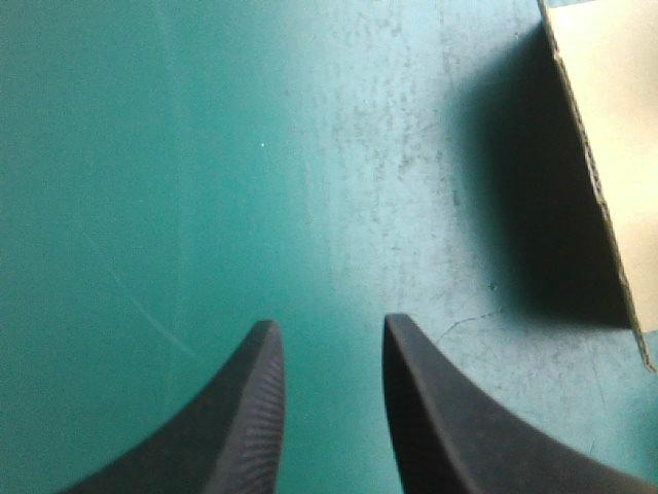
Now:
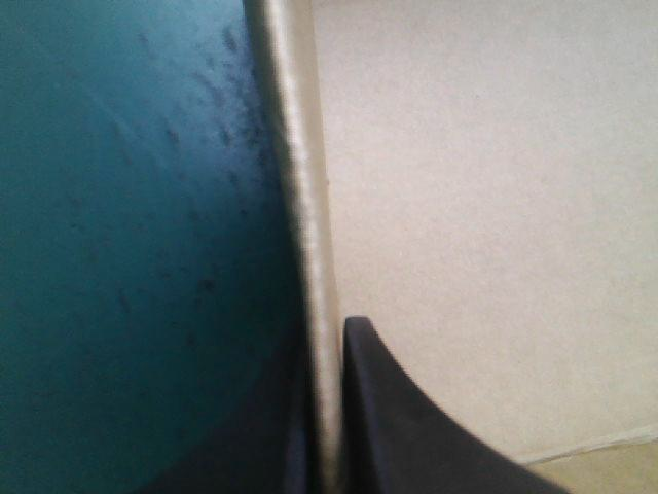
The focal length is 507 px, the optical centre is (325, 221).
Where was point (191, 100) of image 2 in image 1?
out of view
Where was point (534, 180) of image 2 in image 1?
out of view
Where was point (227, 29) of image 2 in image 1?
out of view
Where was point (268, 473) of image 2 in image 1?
on the gripper
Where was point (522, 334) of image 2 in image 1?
out of view
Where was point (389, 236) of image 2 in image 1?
out of view
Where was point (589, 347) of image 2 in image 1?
out of view
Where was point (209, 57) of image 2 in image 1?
out of view
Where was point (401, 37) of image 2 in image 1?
out of view
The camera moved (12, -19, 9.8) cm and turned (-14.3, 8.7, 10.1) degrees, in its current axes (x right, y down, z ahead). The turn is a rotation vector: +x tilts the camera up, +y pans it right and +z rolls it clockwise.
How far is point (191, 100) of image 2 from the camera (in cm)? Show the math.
Match in image 1: out of view, so can't triangulate
Estimated depth ≈ 16.8 cm
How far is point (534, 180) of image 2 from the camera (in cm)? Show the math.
Match in image 1: out of view, so can't triangulate
Estimated depth ≈ 17.5 cm
